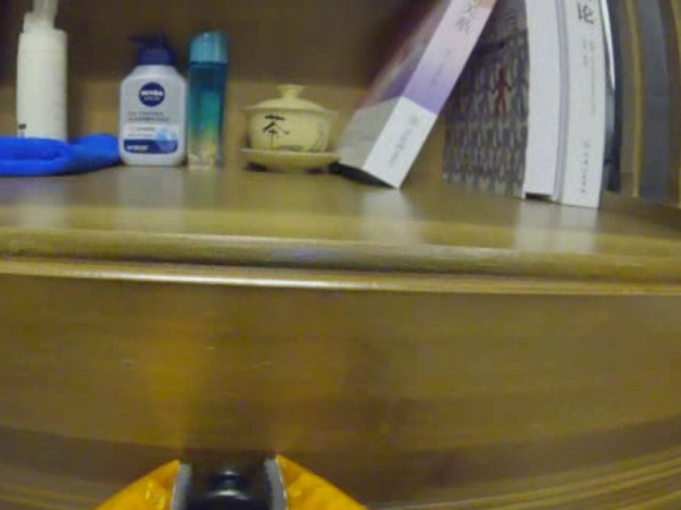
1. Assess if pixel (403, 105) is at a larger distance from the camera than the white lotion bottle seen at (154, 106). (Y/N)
N
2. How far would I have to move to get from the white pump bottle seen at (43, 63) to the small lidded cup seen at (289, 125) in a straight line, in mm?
239
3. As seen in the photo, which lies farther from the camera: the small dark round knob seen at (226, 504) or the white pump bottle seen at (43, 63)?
white pump bottle
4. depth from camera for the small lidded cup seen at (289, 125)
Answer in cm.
42.5
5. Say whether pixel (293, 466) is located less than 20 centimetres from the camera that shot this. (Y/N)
Y
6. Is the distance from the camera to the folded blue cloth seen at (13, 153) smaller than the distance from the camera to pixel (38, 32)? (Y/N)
Y
